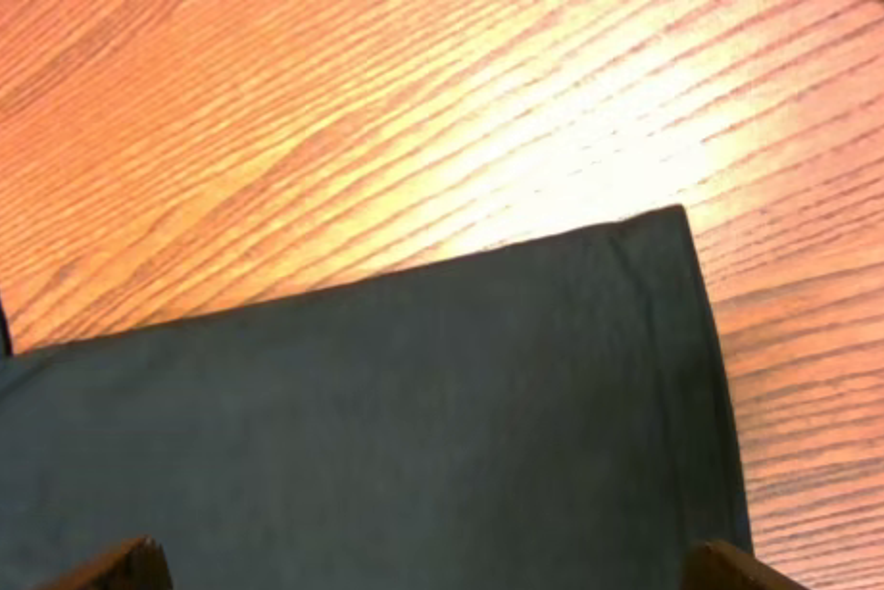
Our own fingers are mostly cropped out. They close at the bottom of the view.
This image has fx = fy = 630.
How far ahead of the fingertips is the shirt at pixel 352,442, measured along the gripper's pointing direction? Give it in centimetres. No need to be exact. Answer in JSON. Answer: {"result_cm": 17}
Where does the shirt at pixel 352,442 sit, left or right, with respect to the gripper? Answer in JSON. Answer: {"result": "left"}
